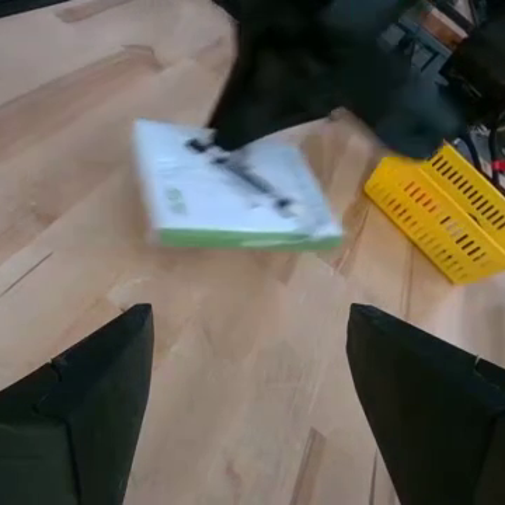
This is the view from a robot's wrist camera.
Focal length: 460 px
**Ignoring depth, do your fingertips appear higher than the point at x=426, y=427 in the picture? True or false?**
True.

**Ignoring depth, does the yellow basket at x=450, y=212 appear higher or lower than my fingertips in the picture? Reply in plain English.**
The yellow basket at x=450, y=212 is higher in the picture.

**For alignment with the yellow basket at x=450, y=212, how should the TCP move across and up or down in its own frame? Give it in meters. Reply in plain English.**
The alignment correction needed for the yellow basket at x=450, y=212 in the tool frame is 0.188 meters to the right and 0.050 meters down.

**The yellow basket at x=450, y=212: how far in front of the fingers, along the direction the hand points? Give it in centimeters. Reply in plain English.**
Counting only the direction the gripper points, the yellow basket at x=450, y=212 is ahead of the jaw tips by 27.8 centimeters.

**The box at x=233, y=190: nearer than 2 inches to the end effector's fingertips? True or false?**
False

